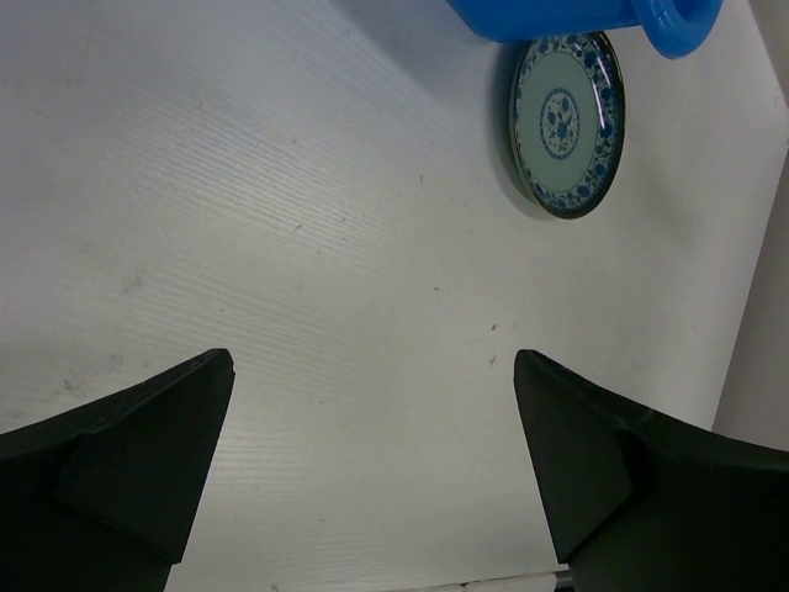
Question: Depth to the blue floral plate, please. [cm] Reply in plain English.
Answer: The z-distance from the camera to the blue floral plate is 37.5 centimeters.

